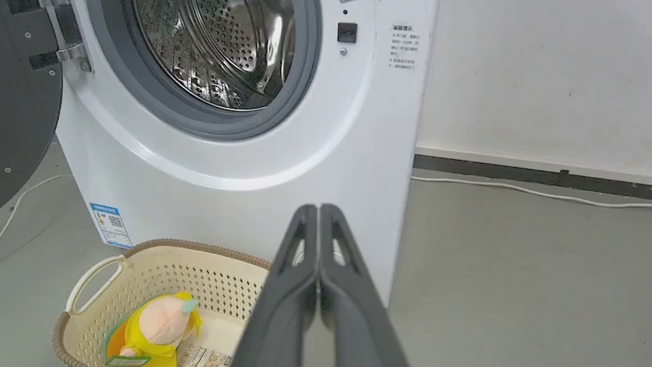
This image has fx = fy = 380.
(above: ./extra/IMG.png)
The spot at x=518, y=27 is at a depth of 858 mm.
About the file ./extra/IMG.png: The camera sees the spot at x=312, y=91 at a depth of 501 mm.
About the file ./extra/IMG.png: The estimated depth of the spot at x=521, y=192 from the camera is 1017 mm.
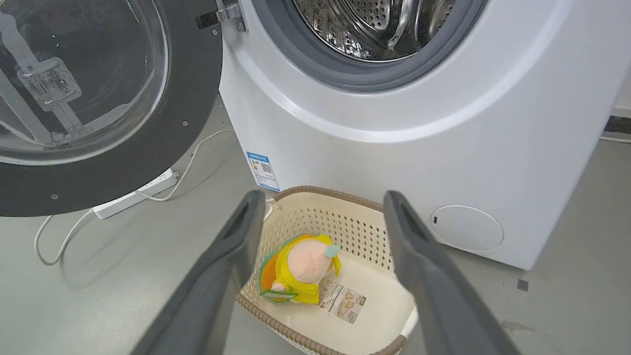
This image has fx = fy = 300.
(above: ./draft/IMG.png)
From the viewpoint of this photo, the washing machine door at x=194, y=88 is 482 mm away.
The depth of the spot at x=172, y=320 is 64 mm.
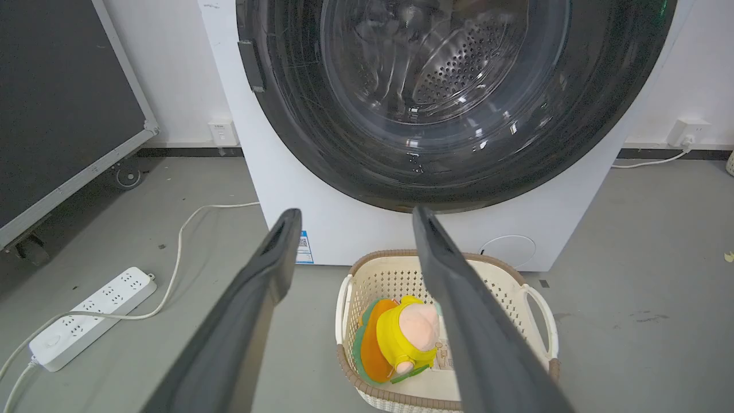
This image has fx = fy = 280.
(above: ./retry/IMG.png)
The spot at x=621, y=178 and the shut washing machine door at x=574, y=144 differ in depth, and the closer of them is the shut washing machine door at x=574, y=144.
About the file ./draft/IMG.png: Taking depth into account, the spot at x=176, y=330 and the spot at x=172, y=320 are 3 mm apart.
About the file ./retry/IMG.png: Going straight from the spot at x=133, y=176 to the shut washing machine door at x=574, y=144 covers 1294 mm.
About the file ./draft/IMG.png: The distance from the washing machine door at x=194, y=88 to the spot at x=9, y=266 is 797 mm.
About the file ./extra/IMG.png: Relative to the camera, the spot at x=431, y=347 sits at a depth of 641 mm.
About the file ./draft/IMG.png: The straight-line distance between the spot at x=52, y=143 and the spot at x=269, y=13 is 359 mm.
